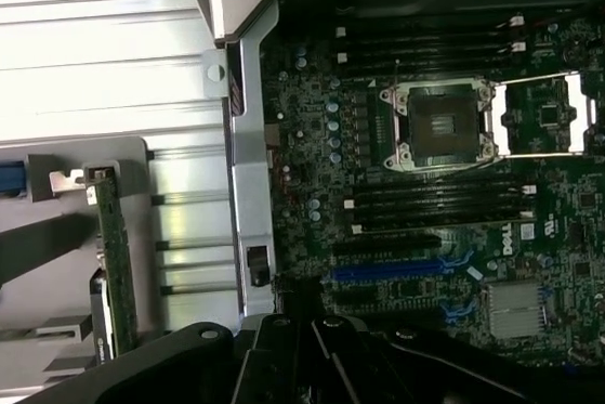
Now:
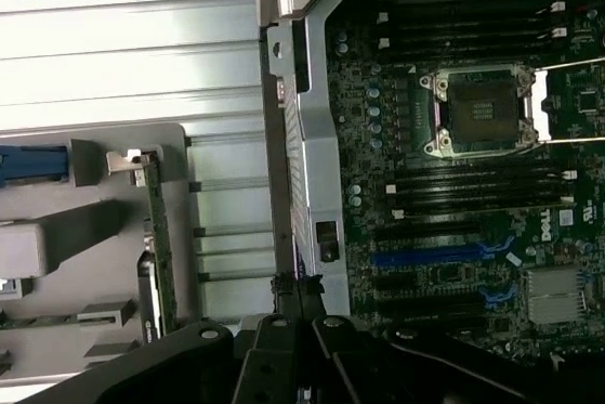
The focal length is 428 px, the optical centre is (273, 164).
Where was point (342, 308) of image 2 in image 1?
hidden
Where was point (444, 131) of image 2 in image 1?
[404, 145]
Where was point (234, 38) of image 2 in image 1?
[195, 52]
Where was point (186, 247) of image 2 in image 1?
[148, 261]
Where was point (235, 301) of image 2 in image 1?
[199, 314]
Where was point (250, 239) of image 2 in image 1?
[213, 253]
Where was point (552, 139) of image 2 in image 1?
[512, 153]
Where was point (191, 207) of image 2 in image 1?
[153, 221]
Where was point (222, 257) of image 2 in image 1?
[185, 270]
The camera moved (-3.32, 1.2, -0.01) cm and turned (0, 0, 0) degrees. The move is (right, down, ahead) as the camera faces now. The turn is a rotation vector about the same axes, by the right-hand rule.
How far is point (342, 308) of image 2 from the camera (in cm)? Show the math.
Same point in image 1: hidden, so can't triangulate
Depth: about 20.4 cm
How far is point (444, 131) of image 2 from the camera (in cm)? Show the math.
Same point in image 1: (404, 145)
Lens distortion: small
Corrected for the turn = (404, 145) rotated by (0, 0, 0) degrees = (404, 145)
Shift in x = 404 - 444 = -40 px
Pixels from centre = 404 - 273 = 131 px
Depth = (focal length * move right - pixels from centre * move ahead) / shift = (428 * (-3.32) - 131 * (-0.01)) / (-40) = (-1420.96 - (-1.31)) / (-40) = -1419.65 / (-40) = 35.5 cm
